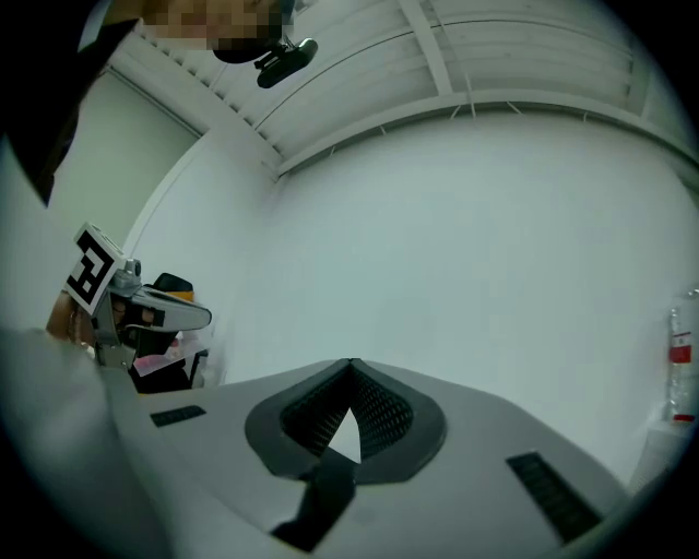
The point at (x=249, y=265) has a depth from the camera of 133.4 cm.
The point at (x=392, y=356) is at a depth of 52.3 cm.
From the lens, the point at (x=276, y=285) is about 99.8 cm away.
